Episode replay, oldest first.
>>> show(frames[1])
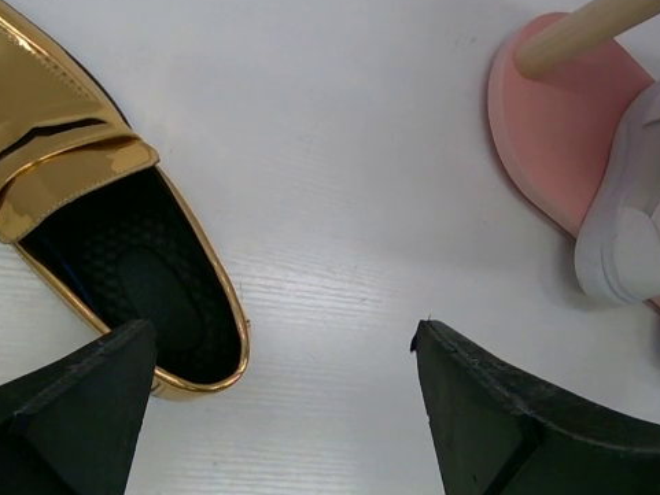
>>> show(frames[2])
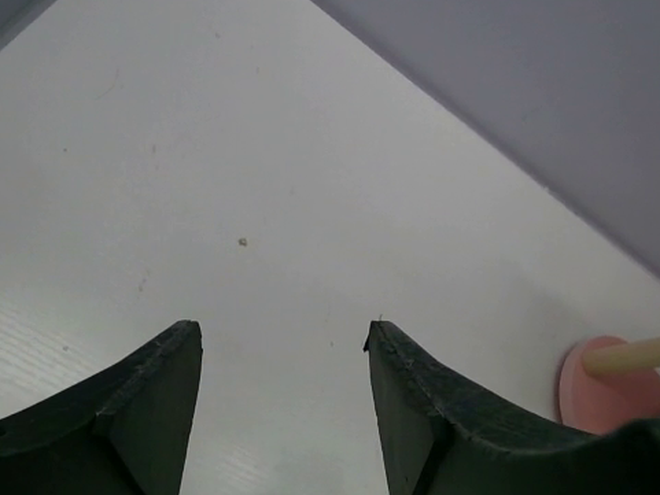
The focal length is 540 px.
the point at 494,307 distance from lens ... 62cm.
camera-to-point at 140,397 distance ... 10cm.
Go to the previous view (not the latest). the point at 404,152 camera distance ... 42cm.
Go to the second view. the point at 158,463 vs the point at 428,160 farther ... The point at 428,160.
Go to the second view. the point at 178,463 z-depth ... 12cm.
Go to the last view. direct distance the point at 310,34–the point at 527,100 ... 27cm.
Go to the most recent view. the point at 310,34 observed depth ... 62cm.
